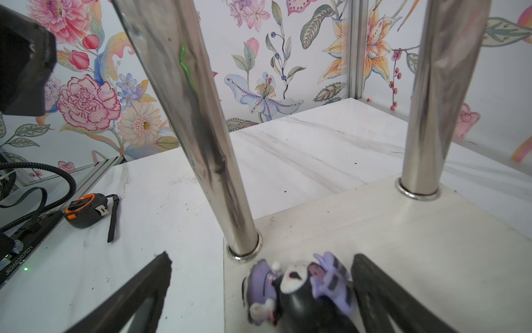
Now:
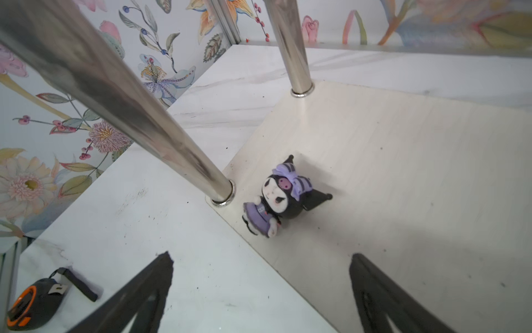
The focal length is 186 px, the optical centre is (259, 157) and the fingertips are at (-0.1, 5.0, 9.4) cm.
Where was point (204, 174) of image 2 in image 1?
[234, 212]
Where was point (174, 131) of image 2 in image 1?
[225, 152]
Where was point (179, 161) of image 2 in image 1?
[213, 183]
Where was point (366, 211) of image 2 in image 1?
out of view
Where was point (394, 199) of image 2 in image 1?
out of view
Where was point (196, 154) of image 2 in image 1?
[234, 187]
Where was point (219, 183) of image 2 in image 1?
[245, 232]
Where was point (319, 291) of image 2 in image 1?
out of view
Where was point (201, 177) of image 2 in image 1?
[227, 213]
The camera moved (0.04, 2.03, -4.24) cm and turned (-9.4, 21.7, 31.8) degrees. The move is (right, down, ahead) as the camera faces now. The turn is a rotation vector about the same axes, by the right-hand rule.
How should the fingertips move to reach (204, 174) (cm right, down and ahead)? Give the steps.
Same point in image 1: (234, 212)
Lens distortion: small
With the camera's turn undone = (234, 212) rotated by (9.4, -21.7, -31.8) degrees = (189, 210)
Parallax in y = 210 - 174 = 36 px
Pixels from centre = 210 - 157 = 53 px
Depth = (focal length * move down - pixels from centre * move ahead) / parallax = (186 * 2.03 - 53 * (-4.24)) / 36 = (377.58 - (-224.72)) / 36 = 602.3 / 36 = 16.7 cm
Right of the camera: about -4.9 cm
Down from the camera: about 1.4 cm
From the fingertips = (right, down, depth) - fingertips = (-4.9, 1.4, 16.7) - (-0.1, 5.0, 9.4) = (-4.8, -3.6, 7.3) cm
Between the fingers? no
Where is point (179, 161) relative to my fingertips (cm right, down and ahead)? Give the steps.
Same point in image 1: (213, 183)
Lens distortion: small
With the camera's turn undone = (213, 183) rotated by (9.4, -21.7, -31.8) degrees = (149, 200)
Parallax in y = 200 - 161 = 39 px
Pixels from centre = 200 - 157 = 43 px
Depth = (focal length * move down - pixels from centre * move ahead) / parallax = (186 * 2.03 - 43 * (-4.24)) / 39 = (377.58 - (-182.32)) / 39 = 559.9 / 39 = 14.4 cm
Right of the camera = (x - centre x) * depth / focal length = (179 - 259) * 14.4 / 186 = -6.2 cm
Down from the camera = (y - centre y) * depth / focal length = (161 - 157) * 14.4 / 186 = 0.3 cm
From the fingertips = (right, down, depth) - fingertips = (-6.2, 0.3, 14.4) - (-0.1, 5.0, 9.4) = (-6.1, -4.7, 5.0) cm
Between the fingers? no
